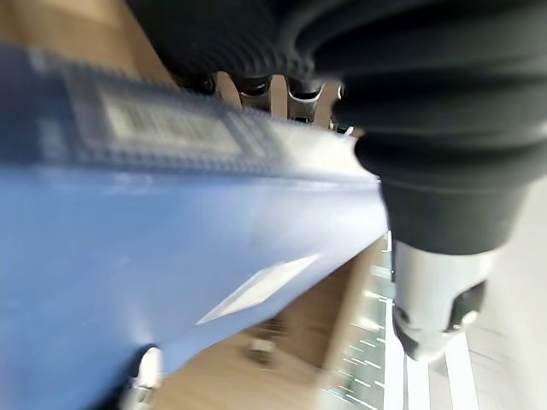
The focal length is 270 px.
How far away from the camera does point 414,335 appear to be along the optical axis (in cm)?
7.8

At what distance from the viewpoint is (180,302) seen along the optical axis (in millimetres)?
132

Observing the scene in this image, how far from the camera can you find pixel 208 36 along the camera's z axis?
7.0cm

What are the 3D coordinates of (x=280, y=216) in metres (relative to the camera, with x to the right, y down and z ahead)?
(0.001, -0.002, 0.119)

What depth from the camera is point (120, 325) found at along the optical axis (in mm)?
116

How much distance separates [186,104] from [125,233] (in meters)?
0.04

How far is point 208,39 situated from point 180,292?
0.10 meters

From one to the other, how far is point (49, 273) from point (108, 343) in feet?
0.21

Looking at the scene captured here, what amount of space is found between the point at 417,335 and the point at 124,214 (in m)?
0.09

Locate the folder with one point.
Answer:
(127, 256)

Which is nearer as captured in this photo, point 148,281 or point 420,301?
point 420,301

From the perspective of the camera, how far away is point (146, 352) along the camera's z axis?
0.492 feet

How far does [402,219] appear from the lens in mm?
65

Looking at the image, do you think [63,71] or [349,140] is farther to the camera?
[349,140]

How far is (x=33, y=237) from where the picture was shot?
0.206 ft

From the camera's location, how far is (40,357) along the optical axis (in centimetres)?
11.2

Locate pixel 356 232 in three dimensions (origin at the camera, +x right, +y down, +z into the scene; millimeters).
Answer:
(62, 10, 214)

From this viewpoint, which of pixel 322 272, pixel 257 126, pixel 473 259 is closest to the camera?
pixel 473 259
